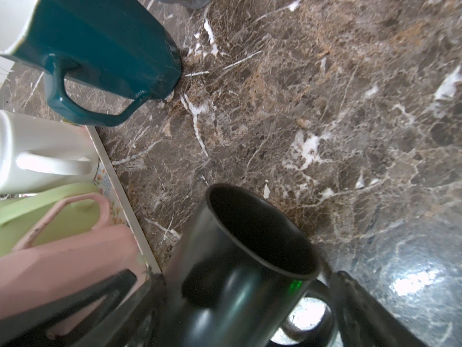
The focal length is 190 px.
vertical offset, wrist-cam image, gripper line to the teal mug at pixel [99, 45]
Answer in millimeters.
up 101

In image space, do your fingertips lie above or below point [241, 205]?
below

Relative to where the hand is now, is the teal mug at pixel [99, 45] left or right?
left

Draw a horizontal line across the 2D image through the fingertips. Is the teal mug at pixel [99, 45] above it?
yes

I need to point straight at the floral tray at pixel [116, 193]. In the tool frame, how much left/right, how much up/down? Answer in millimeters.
left 154 / down 32

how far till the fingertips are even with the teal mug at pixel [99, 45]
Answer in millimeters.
89

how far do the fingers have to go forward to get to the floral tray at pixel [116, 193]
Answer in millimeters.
126

